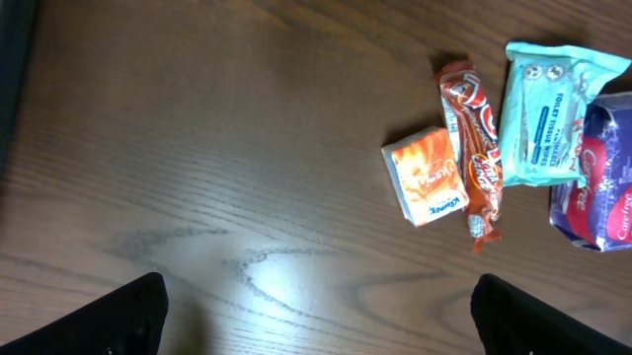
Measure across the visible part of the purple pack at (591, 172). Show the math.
Physical span ~ 12.7 cm
Opposite edges: (591, 105), (591, 248)
Span in pixels = 248 - 105 = 143 px
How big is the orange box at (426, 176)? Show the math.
Physical span ~ 7.4 cm
Opposite edges: (412, 135), (440, 216)
Span in pixels = sqrt((440 - 412)**2 + (216 - 135)**2) = 86 px
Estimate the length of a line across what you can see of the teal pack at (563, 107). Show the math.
Physical span ~ 11.2 cm
Opposite edges: (558, 183), (568, 46)
Span in pixels = sqrt((568 - 558)**2 + (183 - 46)**2) = 137 px
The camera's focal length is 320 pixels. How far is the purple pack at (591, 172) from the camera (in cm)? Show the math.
Depth = focal length * physical span / span in pixels = 320 * 12.7 / 143 = 28.4 cm
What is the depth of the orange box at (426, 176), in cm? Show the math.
Depth = focal length * physical span / span in pixels = 320 * 7.4 / 86 = 27.5 cm
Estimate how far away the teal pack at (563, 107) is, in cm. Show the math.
Depth = focal length * physical span / span in pixels = 320 * 11.2 / 137 = 26.2 cm
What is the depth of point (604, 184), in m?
0.256
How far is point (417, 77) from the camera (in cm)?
27.5
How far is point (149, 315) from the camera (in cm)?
8.8
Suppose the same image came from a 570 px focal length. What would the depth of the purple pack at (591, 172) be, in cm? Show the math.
Depth = focal length * physical span / span in pixels = 570 * 12.7 / 143 = 50.6 cm
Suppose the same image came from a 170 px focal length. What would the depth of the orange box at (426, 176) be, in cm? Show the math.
Depth = focal length * physical span / span in pixels = 170 * 7.4 / 86 = 14.6 cm
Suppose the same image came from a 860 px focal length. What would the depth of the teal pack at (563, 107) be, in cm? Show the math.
Depth = focal length * physical span / span in pixels = 860 * 11.2 / 137 = 70.3 cm
